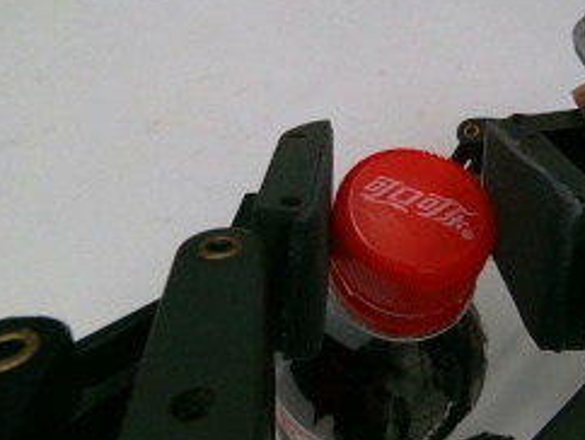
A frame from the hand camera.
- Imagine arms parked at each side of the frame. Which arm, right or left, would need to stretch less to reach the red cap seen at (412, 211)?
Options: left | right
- right
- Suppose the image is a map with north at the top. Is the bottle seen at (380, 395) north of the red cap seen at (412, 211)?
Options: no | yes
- no
